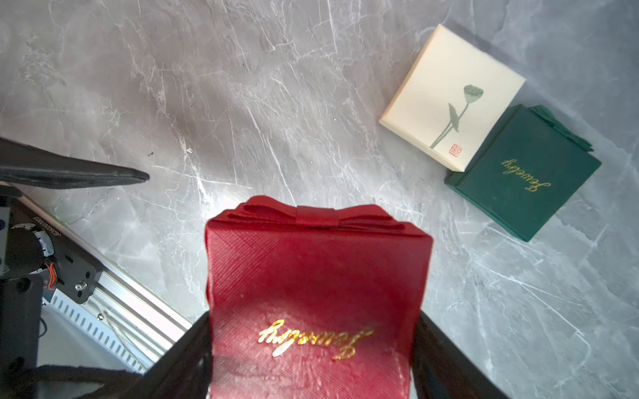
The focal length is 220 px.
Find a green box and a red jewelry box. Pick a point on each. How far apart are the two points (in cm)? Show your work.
Green box: at (531, 165), depth: about 20.0 cm
Red jewelry box: at (316, 286), depth: about 8.2 cm
Offset across the image: about 20.2 cm
Depth offset = 20.0 - 8.2 = 11.8 cm
Total distance = sqrt(offset across the image^2 + depth offset^2) = sqrt(20.2^2 + 11.8^2) = 23.4 cm
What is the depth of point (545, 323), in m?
0.252
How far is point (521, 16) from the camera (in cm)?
21.6
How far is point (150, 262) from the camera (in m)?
0.313
